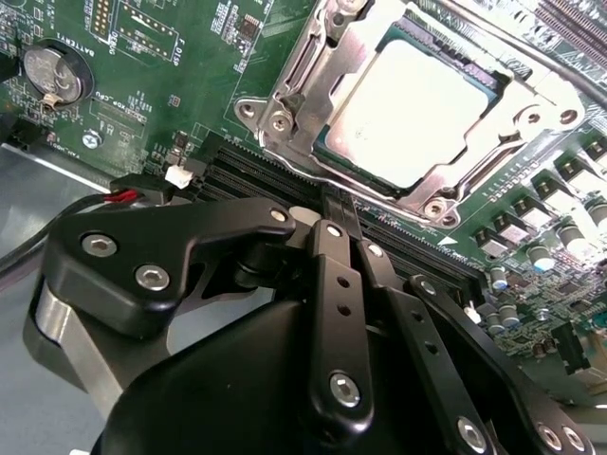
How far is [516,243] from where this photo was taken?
0.163 m

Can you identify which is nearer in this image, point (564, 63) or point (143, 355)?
point (143, 355)

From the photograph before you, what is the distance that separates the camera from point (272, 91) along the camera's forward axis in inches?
5.06

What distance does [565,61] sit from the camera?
112 millimetres

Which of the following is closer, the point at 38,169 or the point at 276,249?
the point at 276,249

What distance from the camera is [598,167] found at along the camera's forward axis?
131 millimetres

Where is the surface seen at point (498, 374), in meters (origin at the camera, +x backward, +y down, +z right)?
(-0.090, 0.036, 0.048)

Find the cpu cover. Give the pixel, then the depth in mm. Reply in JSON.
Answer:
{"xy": [285, 122], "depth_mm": 132}

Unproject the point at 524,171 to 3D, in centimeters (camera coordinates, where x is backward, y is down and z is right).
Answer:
(-13.9, -2.0, 8.3)

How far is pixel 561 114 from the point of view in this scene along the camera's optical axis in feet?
0.410

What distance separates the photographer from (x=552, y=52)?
0.362 ft

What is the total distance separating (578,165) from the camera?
0.131 m

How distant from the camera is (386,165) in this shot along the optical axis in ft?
0.446

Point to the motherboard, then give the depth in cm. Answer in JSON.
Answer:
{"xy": [191, 85], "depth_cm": 13.4}

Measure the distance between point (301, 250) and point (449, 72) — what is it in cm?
6.9

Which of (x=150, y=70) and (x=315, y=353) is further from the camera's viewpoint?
(x=150, y=70)

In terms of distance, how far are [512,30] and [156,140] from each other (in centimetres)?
13.0

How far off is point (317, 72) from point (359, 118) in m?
0.020

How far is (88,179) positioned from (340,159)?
0.365 ft
